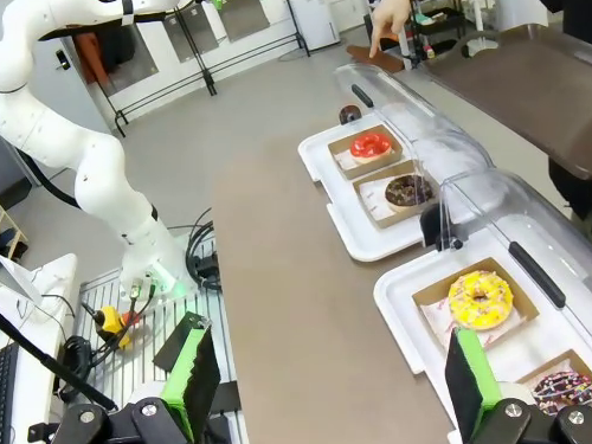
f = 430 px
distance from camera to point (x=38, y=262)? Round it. 265 cm.
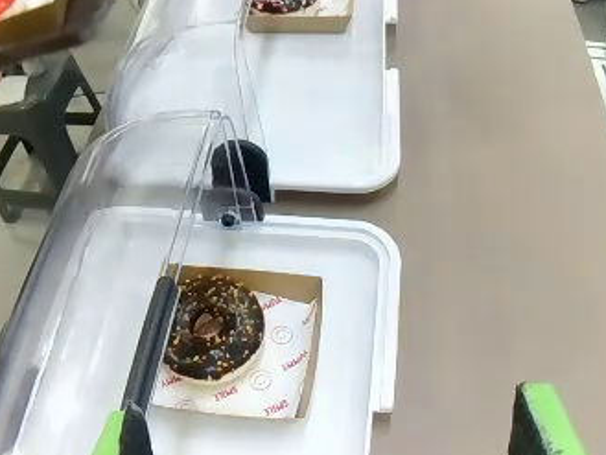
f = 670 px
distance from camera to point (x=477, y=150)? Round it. 68 cm.
